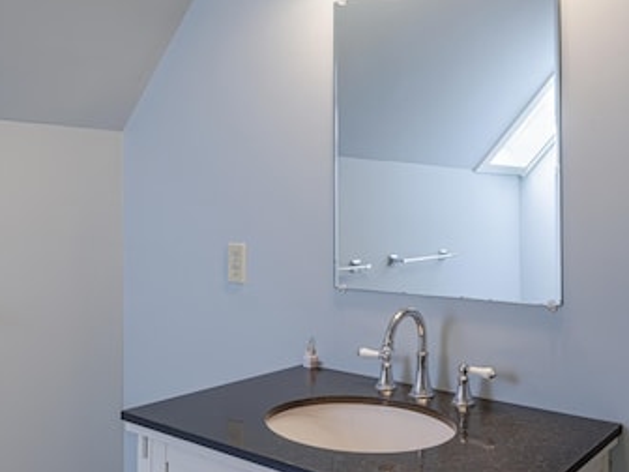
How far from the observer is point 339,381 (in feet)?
5.32

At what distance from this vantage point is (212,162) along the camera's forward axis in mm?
2022

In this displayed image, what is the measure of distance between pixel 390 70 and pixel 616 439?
1.00 meters

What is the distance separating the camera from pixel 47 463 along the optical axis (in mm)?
2223

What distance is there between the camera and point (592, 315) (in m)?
1.26

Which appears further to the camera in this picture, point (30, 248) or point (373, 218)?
point (30, 248)

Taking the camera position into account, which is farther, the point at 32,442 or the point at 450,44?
the point at 32,442

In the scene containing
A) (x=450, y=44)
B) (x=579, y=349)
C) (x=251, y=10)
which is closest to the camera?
(x=579, y=349)

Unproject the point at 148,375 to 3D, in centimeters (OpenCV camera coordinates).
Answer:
(-53, 46, 229)

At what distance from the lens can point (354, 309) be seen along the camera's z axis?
5.49 feet

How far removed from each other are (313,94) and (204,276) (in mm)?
669

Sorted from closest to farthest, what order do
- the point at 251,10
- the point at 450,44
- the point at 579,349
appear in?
the point at 579,349
the point at 450,44
the point at 251,10

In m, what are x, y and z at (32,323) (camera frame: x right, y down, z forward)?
(-0.85, 0.26, 2.17)

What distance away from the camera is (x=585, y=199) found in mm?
1266

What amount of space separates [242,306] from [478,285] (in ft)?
2.54

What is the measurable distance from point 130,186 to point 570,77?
1.55m

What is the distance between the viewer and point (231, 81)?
6.44ft

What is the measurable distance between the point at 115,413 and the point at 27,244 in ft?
2.13

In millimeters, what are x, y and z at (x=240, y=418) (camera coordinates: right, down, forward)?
(-142, 366, 1372)

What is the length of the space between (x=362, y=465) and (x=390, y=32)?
3.37 feet

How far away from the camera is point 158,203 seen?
2.21m

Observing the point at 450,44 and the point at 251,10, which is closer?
the point at 450,44

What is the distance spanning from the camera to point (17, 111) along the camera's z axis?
2.07 m
